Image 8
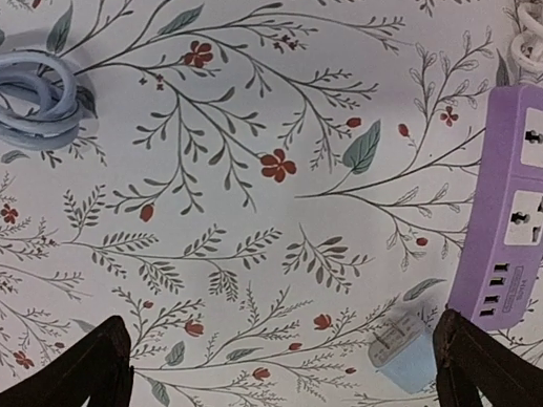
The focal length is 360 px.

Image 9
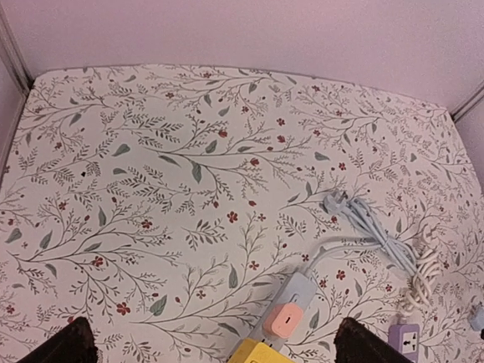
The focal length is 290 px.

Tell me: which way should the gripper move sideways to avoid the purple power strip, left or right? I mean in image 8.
Left
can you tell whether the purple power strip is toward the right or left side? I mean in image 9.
Right
